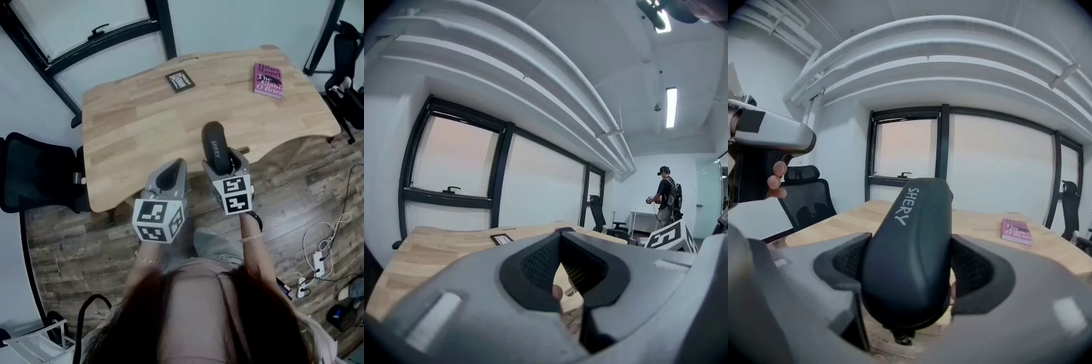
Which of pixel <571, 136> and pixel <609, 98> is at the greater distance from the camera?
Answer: Looks like pixel <609, 98>.
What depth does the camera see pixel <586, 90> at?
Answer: The camera is 0.74 m from pixel <586, 90>.
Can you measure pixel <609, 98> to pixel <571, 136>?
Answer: Best guess: 1.72 m.
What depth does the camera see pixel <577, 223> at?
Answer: 2.12 m or so.
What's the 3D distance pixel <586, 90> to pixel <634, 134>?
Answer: My estimate is 3.48 m.
